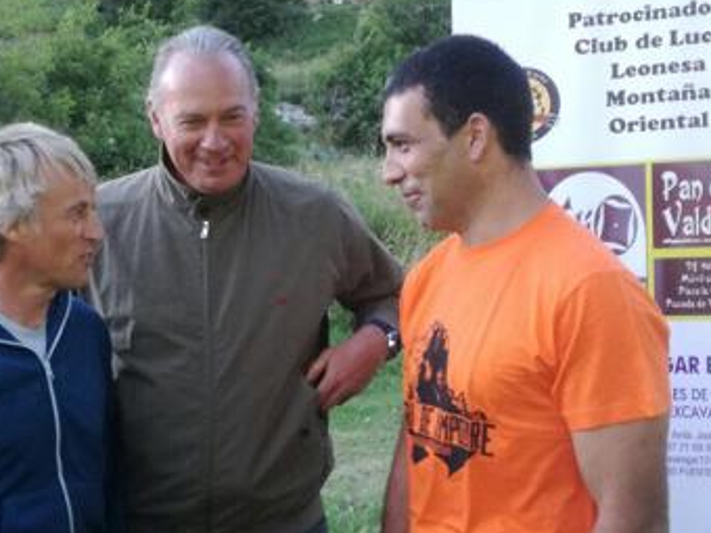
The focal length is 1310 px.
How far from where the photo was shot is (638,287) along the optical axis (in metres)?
2.33

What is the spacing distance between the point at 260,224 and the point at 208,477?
0.62 meters

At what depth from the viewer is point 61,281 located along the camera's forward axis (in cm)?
272

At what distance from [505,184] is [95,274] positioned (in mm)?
1148

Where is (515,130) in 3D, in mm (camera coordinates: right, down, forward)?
(305, -260, 2533)

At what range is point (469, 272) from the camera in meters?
2.52

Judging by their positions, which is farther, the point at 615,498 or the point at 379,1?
the point at 379,1

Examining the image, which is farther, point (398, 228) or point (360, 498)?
point (398, 228)

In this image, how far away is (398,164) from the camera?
257cm

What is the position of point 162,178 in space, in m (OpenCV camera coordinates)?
(-0.48, -0.22, 3.19)

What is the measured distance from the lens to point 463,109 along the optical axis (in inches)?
98.3

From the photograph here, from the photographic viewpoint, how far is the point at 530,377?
232 centimetres

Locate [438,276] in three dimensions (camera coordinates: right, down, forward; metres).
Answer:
(0.17, 0.02, 2.67)

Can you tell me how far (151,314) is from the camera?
10.0 feet

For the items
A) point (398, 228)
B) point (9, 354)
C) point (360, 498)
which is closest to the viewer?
point (9, 354)

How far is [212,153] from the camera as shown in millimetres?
3053

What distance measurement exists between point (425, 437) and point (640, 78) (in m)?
1.71

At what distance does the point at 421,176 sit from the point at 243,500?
3.18 ft

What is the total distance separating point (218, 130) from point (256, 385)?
0.61m

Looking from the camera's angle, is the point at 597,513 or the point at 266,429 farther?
the point at 266,429

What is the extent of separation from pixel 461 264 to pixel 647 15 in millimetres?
1573

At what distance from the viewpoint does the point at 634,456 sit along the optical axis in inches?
88.7

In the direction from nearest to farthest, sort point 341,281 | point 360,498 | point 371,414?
point 341,281
point 360,498
point 371,414
